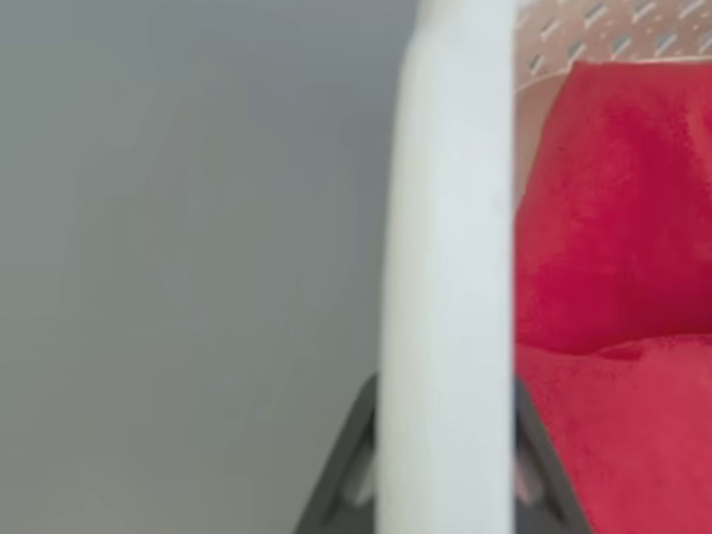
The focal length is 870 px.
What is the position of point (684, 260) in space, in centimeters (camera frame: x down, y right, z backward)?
(-0.1, 6.0, -15.4)

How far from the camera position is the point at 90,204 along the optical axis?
22.4cm

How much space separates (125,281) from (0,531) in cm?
7.0

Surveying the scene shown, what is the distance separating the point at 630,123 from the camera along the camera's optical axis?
0.156 meters

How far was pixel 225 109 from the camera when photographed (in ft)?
0.758

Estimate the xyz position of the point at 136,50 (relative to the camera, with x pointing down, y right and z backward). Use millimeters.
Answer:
(-55, -56, -228)

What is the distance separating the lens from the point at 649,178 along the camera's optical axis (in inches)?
6.09

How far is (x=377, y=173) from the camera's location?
0.238 metres

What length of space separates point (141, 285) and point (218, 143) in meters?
0.042

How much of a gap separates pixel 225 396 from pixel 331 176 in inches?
2.56

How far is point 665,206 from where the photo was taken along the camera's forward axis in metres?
0.154

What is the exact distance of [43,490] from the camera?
0.218 meters

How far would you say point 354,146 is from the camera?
23.7cm

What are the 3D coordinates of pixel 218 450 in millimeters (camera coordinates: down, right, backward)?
(48, -36, -226)

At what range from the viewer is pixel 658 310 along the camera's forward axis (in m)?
0.158
